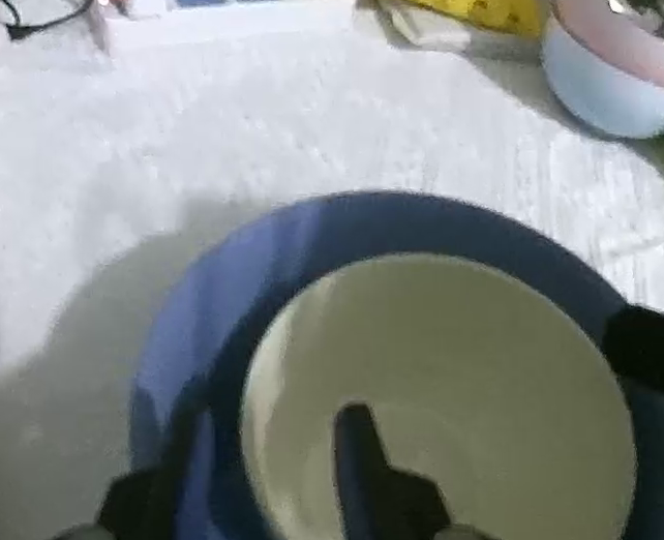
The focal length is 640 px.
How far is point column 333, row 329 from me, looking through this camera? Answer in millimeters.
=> 192 millimeters
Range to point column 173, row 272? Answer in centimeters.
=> 27.5 centimeters
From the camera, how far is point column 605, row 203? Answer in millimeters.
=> 373 millimeters
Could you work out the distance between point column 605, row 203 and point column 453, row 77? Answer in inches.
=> 5.6 inches
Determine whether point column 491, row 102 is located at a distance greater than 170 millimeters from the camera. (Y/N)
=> Y
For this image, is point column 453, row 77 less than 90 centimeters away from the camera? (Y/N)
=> Y
